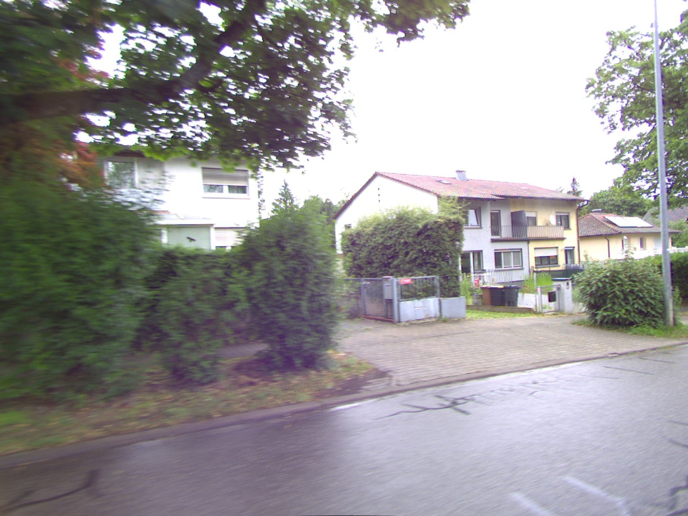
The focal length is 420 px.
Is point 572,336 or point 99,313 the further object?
point 572,336

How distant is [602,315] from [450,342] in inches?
217

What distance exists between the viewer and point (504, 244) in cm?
3010

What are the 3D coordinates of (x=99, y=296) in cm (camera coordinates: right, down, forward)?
(-266, 41, 464)

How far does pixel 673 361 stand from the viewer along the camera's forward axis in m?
6.88

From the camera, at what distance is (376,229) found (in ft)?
46.2

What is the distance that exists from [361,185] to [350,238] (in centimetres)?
1914

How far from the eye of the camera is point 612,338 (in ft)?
30.9

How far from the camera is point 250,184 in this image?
19.4 meters

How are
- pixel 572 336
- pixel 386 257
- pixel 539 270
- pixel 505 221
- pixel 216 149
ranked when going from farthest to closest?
1. pixel 505 221
2. pixel 539 270
3. pixel 386 257
4. pixel 572 336
5. pixel 216 149

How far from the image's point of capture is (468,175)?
121ft

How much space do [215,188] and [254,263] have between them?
13831 mm

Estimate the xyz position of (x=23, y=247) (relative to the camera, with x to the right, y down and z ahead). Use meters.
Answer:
(-3.42, -0.11, 4.56)

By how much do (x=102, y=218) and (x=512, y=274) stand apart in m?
29.6

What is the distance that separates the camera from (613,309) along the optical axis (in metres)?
10.9

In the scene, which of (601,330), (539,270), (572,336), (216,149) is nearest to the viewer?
(216,149)

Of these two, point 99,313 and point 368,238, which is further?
point 368,238

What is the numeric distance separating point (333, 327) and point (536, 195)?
3226 cm

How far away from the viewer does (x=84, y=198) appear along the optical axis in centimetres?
499

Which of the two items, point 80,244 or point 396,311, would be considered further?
point 396,311

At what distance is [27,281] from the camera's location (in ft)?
14.2

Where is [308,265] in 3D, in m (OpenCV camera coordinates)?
(-0.53, 0.12, 6.33)

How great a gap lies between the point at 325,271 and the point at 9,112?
4.30 meters
